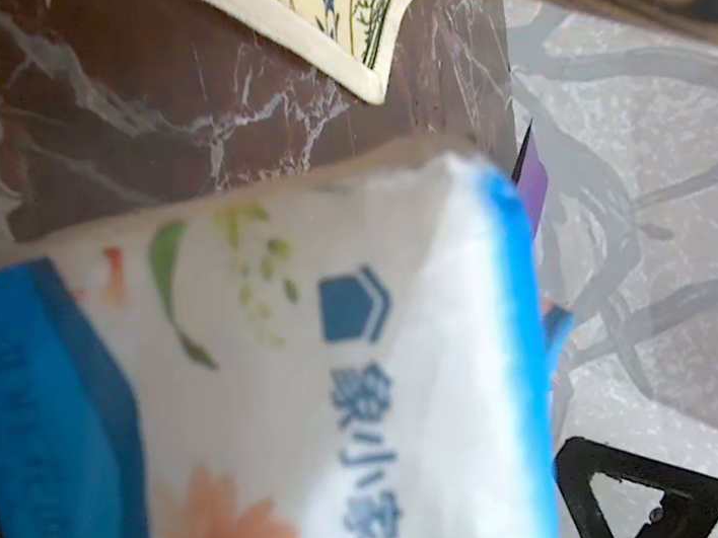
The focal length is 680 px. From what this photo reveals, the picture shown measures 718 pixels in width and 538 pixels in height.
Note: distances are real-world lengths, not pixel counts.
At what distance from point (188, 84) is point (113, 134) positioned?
0.03 metres

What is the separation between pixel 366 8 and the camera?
266 millimetres

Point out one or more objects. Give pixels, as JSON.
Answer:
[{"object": "blue-white flowered pack", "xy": [310, 526]}]

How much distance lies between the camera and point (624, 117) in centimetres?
65.0

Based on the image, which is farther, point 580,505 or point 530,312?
point 580,505

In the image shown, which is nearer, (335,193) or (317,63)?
(335,193)

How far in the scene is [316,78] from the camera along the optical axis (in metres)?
0.24

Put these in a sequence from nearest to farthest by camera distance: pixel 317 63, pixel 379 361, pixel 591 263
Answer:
pixel 379 361, pixel 317 63, pixel 591 263

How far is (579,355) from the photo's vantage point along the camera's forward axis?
0.67 meters

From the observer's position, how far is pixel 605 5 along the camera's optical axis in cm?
9.5

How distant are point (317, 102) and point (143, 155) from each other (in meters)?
0.10

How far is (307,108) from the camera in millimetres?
231

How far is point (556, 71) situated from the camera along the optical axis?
67.3cm

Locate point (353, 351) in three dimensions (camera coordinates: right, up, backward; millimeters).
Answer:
(-1, -7, -56)

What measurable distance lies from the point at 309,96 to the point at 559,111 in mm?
493

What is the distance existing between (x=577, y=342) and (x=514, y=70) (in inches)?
10.00

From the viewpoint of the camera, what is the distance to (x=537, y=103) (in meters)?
0.68

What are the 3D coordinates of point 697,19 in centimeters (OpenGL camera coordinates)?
(3.8, 2.6, -8.1)
